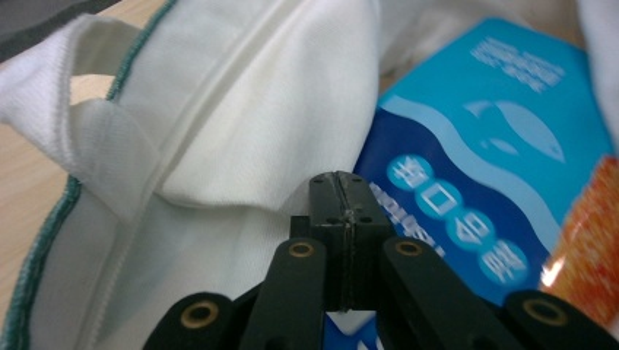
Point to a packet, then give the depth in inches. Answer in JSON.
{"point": [483, 146], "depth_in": 5.0}
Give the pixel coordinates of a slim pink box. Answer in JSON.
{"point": null}
